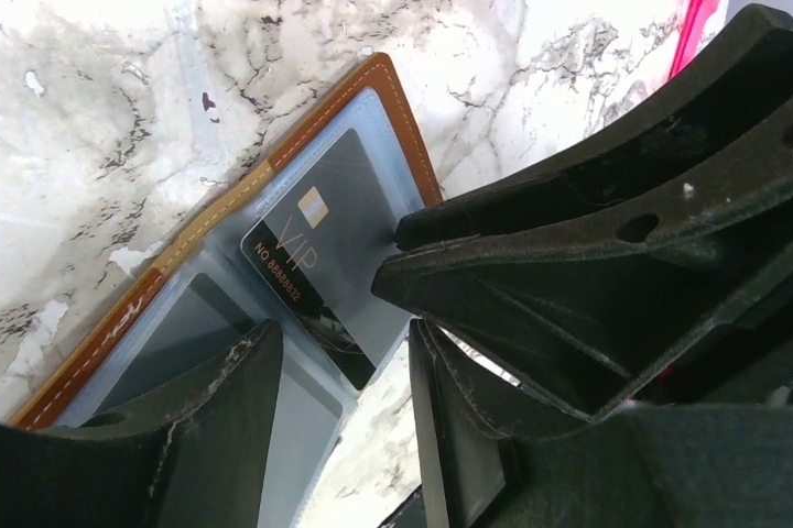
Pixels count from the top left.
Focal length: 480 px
Query: Which one is less far from the gripper tips: the dark grey VIP credit card at (318, 242) or the brown card holder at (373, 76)?
Result: The dark grey VIP credit card
